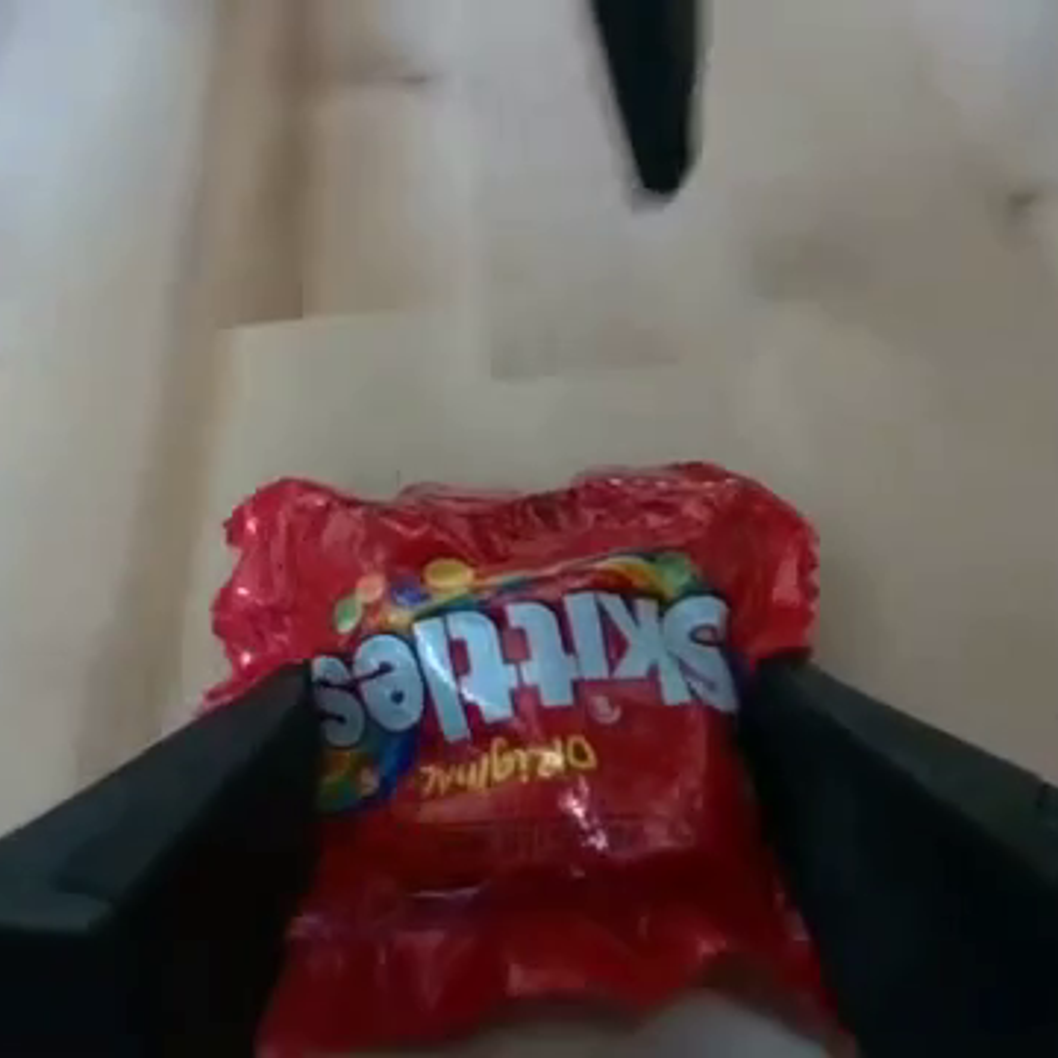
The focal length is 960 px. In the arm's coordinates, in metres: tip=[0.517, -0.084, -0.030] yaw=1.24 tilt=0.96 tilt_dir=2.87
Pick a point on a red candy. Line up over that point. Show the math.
Red candy: at (518, 736)
Spot straight below the gripper: (540, 705)
Gap right in the picture ≈ -0.003 m
Gap up in the picture ≈ -0.006 m
Picture right, in the arm's axes = (cos(yaw), sin(yaw)) = (cos(1.24), sin(1.24)) = (0.325, 0.946)
Picture up, in the arm's axes = (-sin(yaw), cos(yaw)) = (-0.946, 0.325)
Move = gap right * picture right + gap up * picture up = -0.003 * (0.325, 0.946) + (-0.006) * (-0.946, 0.325) = (0.005, -0.005) m
Goal = tip + move = (0.517, -0.084) + (0.005, -0.005) = (0.522, -0.089) m
Distance to move = sqrt(0.005^2 + (-0.005)^2) = 0.007 m
Already lined up (within 0.02 m)? 0.007 < 0.02, so yes
